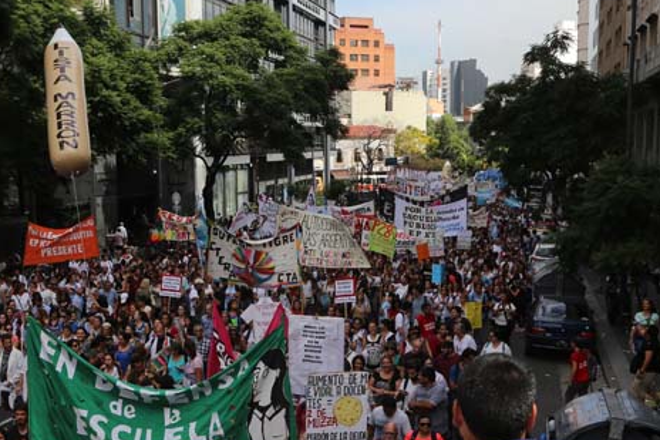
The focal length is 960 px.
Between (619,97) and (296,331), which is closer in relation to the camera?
(296,331)

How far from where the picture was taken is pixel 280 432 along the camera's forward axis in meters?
8.00

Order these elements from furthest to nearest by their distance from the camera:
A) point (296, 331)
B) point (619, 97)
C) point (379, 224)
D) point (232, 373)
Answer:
point (619, 97), point (379, 224), point (296, 331), point (232, 373)

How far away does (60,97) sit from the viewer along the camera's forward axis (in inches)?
841

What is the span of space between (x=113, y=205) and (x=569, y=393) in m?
37.9

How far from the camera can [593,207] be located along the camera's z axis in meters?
23.8

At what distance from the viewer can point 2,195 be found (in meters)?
34.2

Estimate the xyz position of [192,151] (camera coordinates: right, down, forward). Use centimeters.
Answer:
(-663, -330, 4646)

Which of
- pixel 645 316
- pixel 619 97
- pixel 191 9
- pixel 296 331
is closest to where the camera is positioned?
pixel 296 331

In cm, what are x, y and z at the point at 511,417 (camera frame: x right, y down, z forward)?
(52, 57, 278)

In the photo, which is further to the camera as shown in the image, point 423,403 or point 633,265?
point 633,265

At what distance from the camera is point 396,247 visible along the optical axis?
22.9 metres

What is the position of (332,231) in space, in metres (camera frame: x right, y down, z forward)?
(0.03, 0.22, 18.64)

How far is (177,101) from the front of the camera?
4605cm

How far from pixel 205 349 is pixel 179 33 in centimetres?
3660

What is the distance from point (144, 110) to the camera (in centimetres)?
3518

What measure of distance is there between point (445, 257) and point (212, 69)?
22093mm

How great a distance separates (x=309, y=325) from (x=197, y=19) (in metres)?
44.8

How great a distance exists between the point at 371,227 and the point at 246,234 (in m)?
4.99

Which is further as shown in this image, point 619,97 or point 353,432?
point 619,97

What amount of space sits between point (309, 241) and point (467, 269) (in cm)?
763

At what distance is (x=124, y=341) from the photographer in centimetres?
1504

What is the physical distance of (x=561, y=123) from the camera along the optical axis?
40.3 meters
